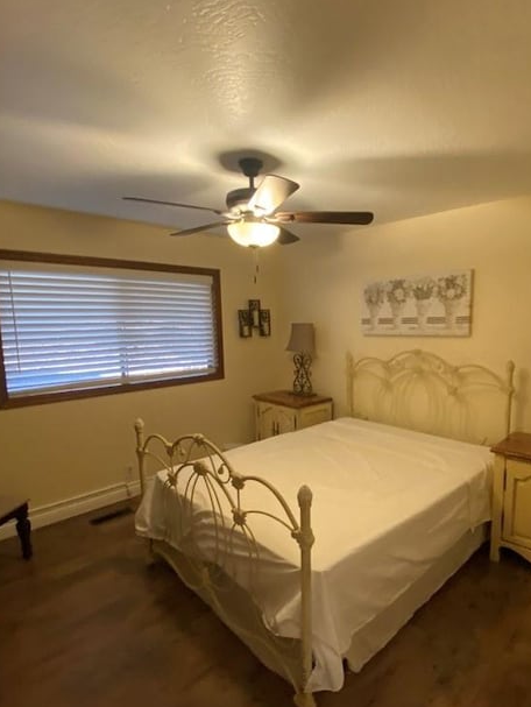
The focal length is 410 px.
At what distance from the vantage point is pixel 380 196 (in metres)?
2.84

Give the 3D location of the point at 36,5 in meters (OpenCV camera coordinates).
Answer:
(-0.62, -0.95, 1.25)

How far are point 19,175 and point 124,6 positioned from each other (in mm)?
1697

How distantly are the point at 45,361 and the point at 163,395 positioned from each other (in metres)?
0.98

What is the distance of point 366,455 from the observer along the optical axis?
2.71m

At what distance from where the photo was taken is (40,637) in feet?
6.90

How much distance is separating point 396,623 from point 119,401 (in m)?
2.74

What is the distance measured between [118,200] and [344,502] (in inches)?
99.9

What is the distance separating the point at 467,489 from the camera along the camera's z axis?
7.28 feet

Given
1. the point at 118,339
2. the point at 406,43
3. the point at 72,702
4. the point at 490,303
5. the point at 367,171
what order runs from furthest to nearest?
the point at 118,339
the point at 490,303
the point at 367,171
the point at 72,702
the point at 406,43

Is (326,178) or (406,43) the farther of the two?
(326,178)

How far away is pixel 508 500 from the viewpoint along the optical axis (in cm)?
236

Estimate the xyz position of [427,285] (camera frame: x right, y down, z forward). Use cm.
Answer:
(137, -55, 331)

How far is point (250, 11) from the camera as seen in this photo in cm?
124

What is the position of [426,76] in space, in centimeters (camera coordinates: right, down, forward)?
(59, -98, 148)

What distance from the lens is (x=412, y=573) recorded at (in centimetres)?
182

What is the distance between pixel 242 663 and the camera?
183 cm

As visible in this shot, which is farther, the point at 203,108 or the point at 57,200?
the point at 57,200

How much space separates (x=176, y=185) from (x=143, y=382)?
5.86ft

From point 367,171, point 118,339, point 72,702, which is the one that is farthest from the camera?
point 118,339

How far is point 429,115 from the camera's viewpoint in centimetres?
174

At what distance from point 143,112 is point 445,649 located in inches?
109

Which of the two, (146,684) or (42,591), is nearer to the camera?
(146,684)
